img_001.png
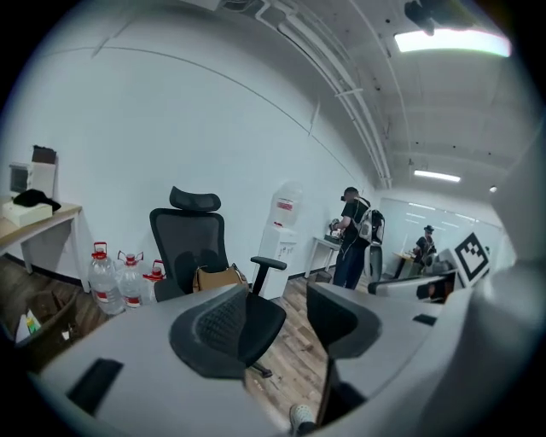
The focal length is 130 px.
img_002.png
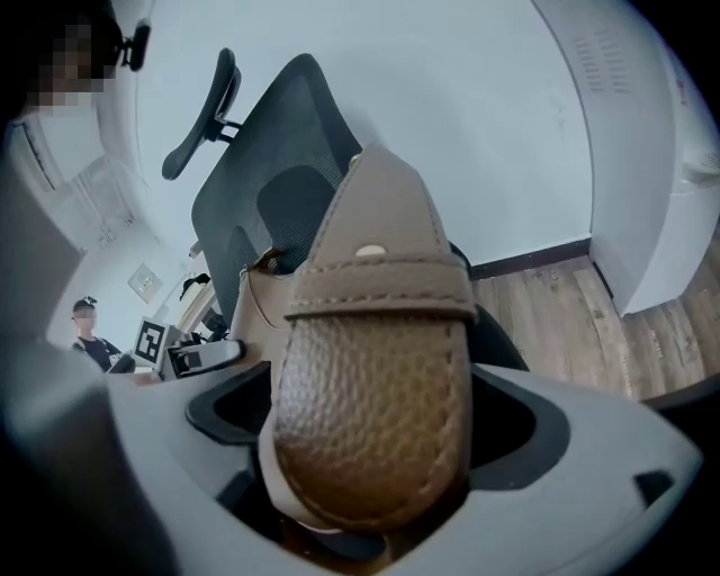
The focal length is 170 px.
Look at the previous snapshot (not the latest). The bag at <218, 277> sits 0.73 m from the camera.
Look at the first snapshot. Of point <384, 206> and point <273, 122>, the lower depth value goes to point <273, 122>.
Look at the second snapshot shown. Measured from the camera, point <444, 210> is 0.48 m away.
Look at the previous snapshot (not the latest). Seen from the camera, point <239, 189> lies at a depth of 1.19 m.
